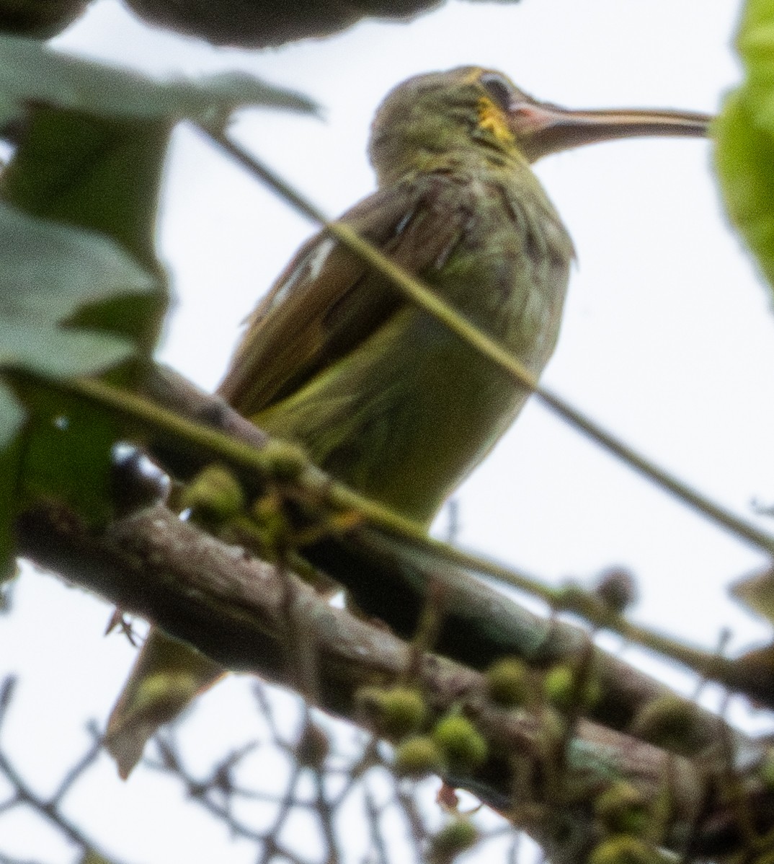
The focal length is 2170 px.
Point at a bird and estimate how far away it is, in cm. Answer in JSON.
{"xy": [390, 345], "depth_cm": 37.6}
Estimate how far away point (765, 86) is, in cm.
18.6
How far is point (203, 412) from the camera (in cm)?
22.6
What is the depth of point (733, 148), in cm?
18.6
